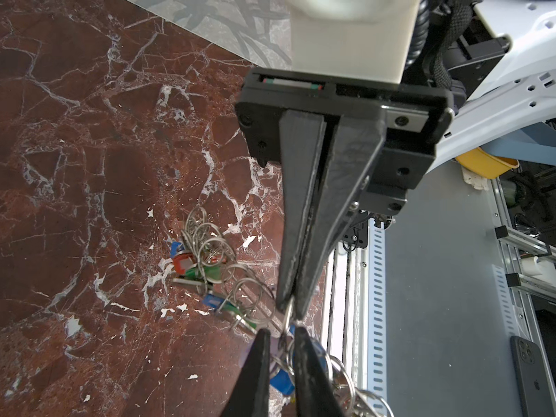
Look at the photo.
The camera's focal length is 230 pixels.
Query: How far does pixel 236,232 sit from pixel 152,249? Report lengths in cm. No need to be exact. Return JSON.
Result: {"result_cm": 13}
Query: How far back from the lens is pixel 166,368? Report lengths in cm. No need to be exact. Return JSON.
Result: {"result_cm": 31}
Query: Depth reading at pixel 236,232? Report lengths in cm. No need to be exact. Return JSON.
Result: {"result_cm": 40}
